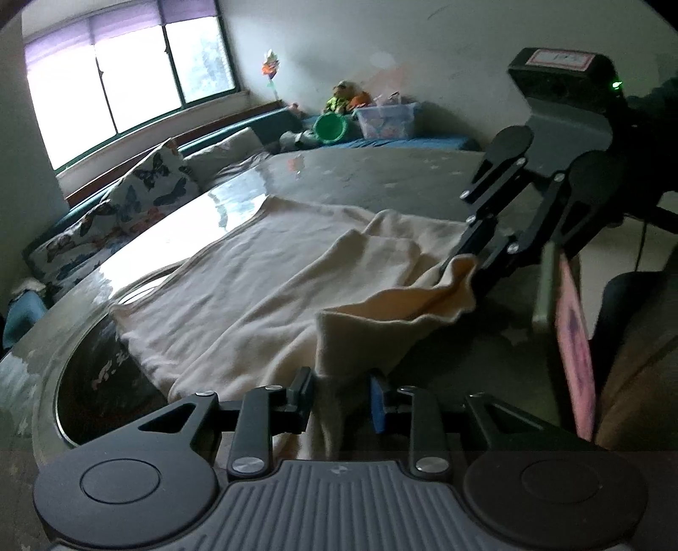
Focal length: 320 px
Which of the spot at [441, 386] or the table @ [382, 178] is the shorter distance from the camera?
spot at [441, 386]
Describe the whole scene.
A cream cloth lies partly folded on a shiny dark table, with a black gripper in the foreground and another at the right pinching the cloth. Behind the table is a seat with patterned cushions beneath a bright window. Toys and a clear plastic tub sit against the far wall.
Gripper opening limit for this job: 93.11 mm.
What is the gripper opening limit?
93.11 mm
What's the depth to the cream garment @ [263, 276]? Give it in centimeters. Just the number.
29.3
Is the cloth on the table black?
No, the cloth is cream.
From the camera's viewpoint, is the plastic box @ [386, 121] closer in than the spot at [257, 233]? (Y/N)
N
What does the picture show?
Two black grippers are at a table with a cream cloth on it, and one of them is holding the cloth's edge.
